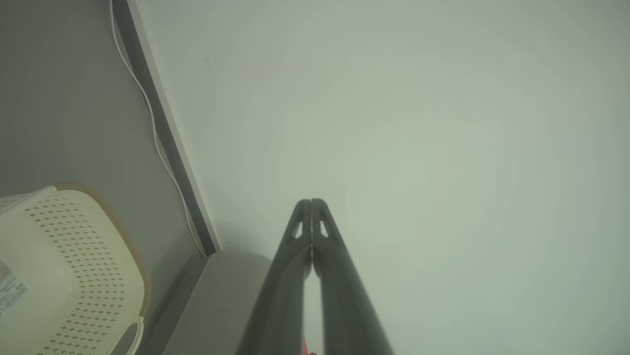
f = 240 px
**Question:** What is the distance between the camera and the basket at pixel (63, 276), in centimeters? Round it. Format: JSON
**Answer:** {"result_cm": 41}

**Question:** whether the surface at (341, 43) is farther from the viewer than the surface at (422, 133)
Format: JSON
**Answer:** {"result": false}

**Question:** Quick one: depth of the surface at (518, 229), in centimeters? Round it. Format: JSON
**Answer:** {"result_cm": 83}

